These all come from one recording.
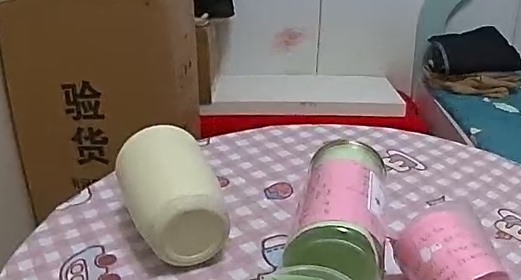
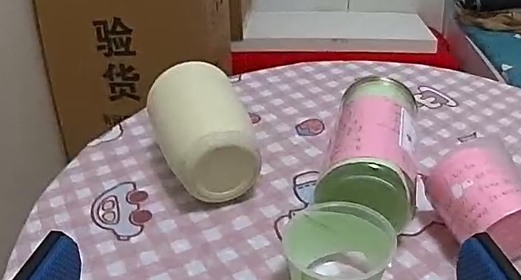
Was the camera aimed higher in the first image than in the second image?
Yes.
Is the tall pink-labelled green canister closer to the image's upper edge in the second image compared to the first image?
Yes.
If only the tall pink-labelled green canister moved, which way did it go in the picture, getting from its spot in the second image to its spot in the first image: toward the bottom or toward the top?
Toward the bottom.
